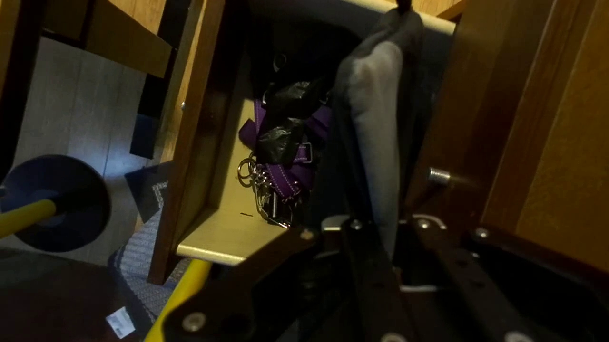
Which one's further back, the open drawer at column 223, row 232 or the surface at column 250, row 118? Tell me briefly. The farther one is the surface at column 250, row 118.
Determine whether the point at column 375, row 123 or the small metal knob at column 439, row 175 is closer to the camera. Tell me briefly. Looks like the point at column 375, row 123.
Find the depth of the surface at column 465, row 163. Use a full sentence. The camera is 25.8 cm from the surface at column 465, row 163.
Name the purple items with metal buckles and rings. Purple straps
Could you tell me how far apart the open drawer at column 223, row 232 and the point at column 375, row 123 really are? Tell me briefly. That's roughly 34.2 cm.
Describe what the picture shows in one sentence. A dark gripper holds a grey and black cloth-like item over an open wooden drawer containing purple straps with metal hardware and black plastic.
